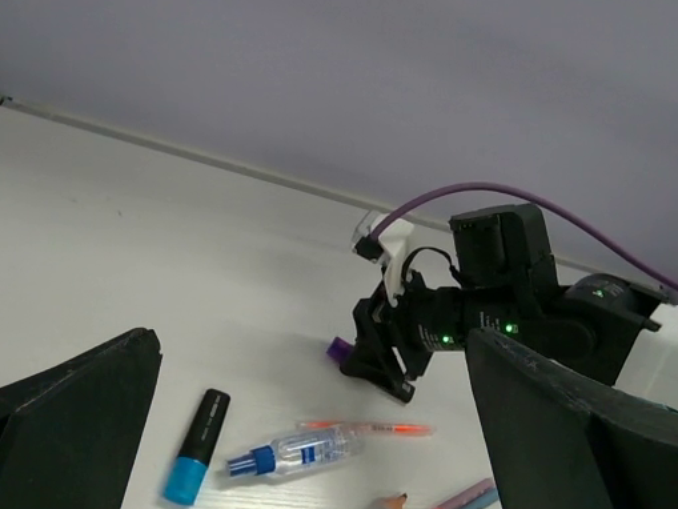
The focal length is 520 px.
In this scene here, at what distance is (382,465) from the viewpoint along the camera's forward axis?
492 millimetres

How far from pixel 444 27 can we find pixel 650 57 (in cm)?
27.9

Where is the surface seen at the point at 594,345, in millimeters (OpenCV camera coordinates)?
(176, 63, 356)

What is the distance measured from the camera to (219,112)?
2.321ft

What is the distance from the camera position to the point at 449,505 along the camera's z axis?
484 mm

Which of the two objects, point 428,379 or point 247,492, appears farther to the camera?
point 428,379

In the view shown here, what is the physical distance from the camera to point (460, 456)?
534 millimetres

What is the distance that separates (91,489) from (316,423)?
40.7cm

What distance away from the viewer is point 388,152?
2.508ft

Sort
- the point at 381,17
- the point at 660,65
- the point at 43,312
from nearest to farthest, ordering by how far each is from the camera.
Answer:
the point at 43,312, the point at 381,17, the point at 660,65

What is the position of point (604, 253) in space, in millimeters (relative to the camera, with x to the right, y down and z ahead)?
(472, -1, 932)

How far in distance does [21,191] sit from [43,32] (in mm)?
207

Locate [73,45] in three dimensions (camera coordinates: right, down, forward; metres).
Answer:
(-0.323, -0.253, 0.637)

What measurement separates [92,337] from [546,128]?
2.116ft

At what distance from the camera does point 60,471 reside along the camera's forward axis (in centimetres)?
9.5

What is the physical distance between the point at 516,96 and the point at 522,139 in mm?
71

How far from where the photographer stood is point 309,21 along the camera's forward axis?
63.5cm

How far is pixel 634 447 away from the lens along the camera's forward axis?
0.068 meters

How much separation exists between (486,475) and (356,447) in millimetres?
148

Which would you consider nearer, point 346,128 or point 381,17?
point 381,17

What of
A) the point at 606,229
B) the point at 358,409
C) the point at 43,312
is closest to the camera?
the point at 43,312

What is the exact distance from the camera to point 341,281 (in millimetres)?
651

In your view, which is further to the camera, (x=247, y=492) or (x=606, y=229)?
(x=606, y=229)
